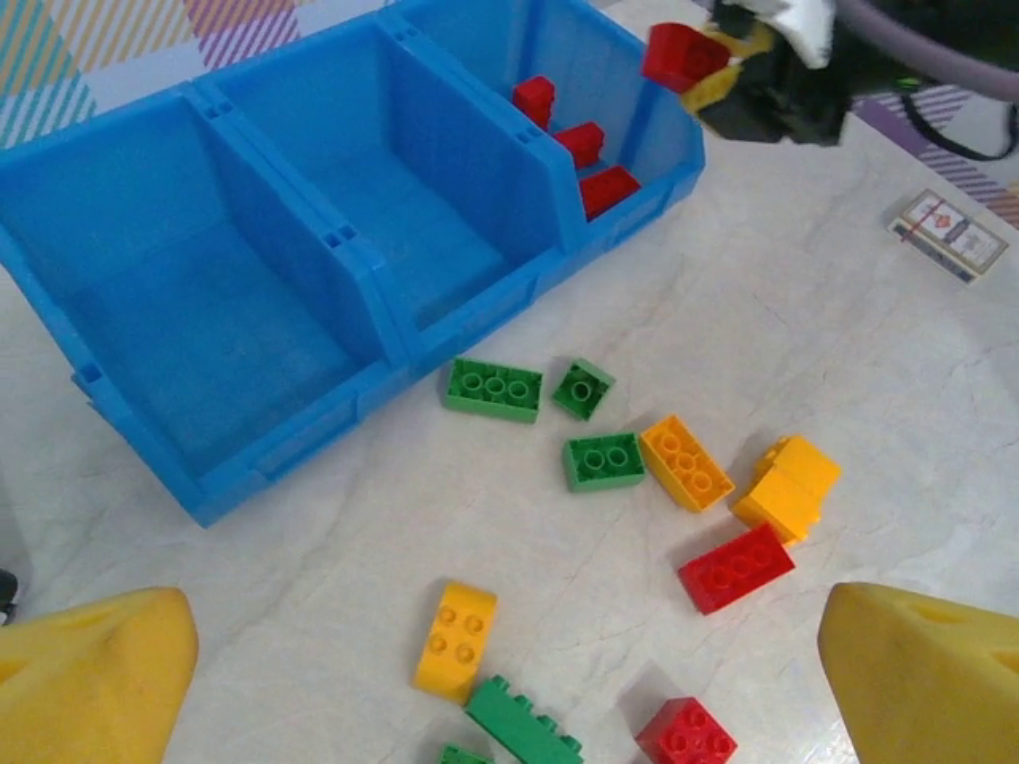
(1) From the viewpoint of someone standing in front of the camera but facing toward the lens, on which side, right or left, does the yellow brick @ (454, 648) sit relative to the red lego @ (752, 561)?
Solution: right
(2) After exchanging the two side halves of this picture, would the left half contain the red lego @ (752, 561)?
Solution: yes
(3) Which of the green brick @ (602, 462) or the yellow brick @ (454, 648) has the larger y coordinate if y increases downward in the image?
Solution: the yellow brick
